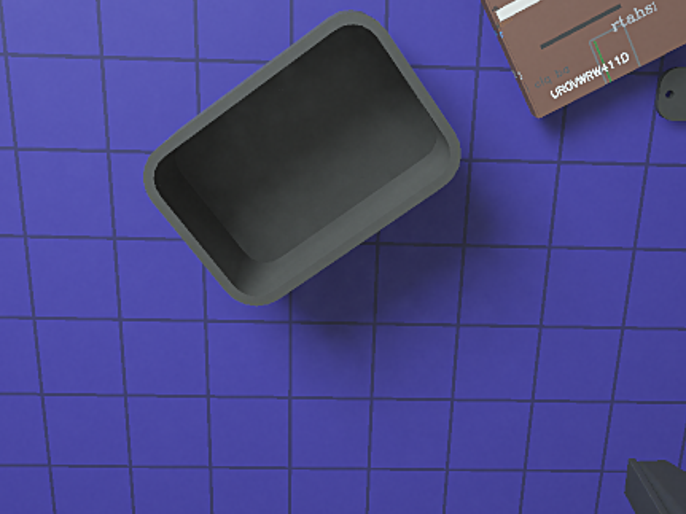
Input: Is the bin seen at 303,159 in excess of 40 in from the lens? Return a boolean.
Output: false
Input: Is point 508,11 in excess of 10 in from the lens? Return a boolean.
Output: true
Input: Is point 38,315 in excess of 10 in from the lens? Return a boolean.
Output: true
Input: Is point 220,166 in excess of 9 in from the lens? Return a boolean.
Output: true
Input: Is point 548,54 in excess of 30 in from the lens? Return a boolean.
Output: false
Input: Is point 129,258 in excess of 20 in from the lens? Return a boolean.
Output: false
